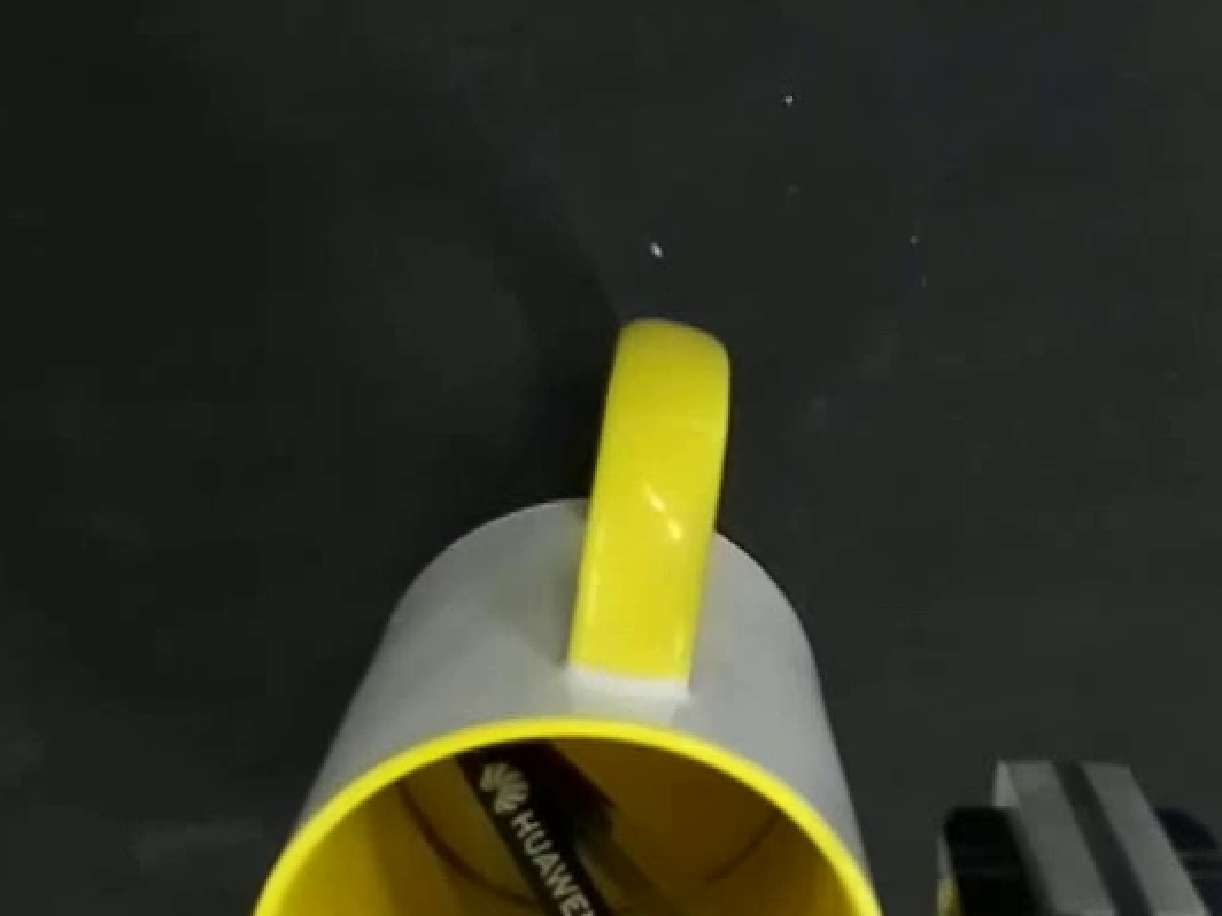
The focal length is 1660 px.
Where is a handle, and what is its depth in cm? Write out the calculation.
Pixel: (662, 432)
Edges: (590, 491), (715, 511)
Size in pixels = sqrt((715 - 590)^2 + (511 - 491)^2) = 127 px
Real size: about 1.5 cm
Distance from the camera = focal length * real size / size in pixels = 1660 * 1.5 / 127 = 19.6 cm
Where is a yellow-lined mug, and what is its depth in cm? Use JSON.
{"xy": [591, 634], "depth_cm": 20.1}
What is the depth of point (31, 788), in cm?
30.5
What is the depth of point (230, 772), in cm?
30.6
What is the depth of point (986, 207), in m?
0.27
